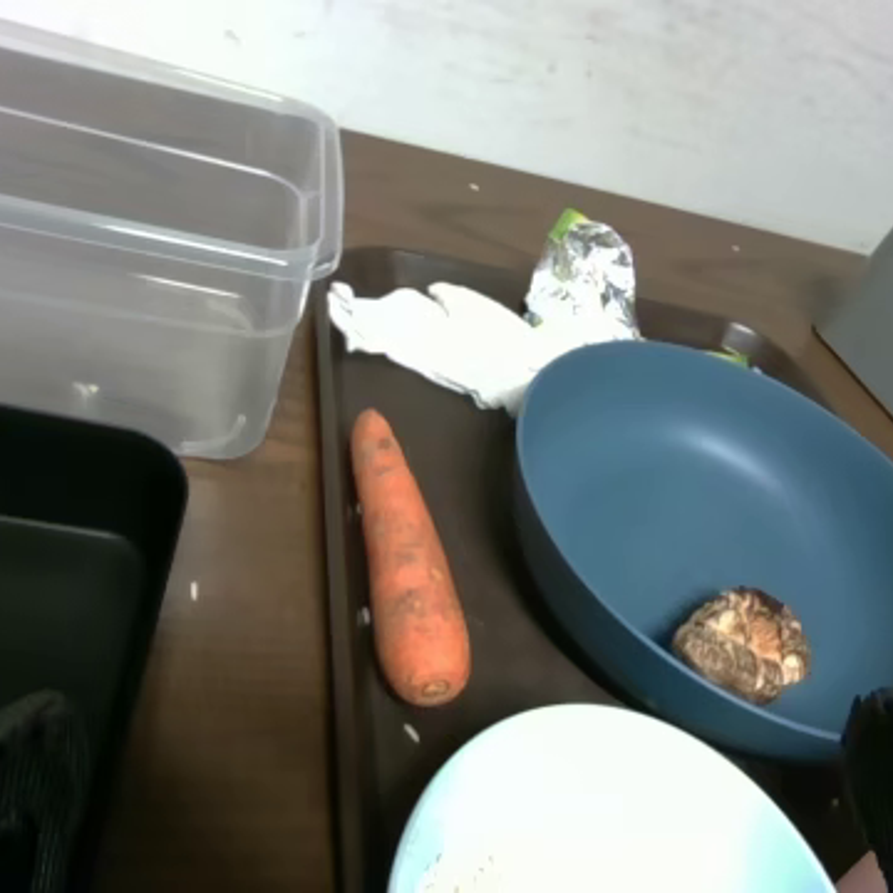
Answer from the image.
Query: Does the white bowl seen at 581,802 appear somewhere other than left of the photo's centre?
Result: yes
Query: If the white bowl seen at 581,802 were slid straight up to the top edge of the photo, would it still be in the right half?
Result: yes
